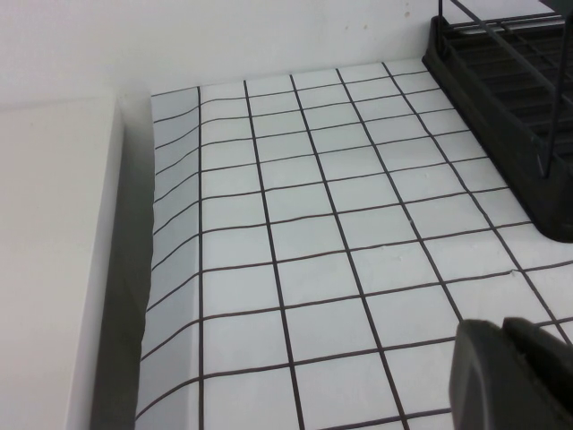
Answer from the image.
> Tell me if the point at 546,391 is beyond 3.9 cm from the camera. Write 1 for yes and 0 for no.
1
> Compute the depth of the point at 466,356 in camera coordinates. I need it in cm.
The depth is 10.7 cm.
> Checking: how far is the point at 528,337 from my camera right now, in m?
Depth: 0.103 m.
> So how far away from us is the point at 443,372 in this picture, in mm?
It's roughly 367 mm from the lens.
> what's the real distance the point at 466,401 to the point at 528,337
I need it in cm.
Just about 1.7 cm.
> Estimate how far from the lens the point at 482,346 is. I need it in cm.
10.0 cm, roughly.
